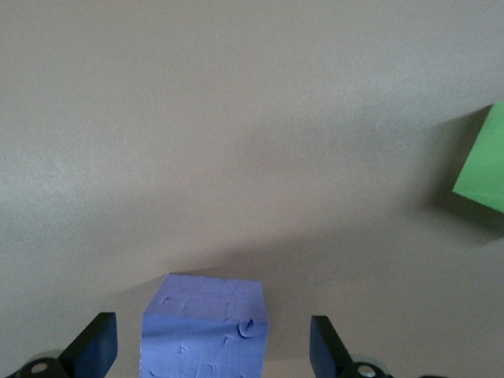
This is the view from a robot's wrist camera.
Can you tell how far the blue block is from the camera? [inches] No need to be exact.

6

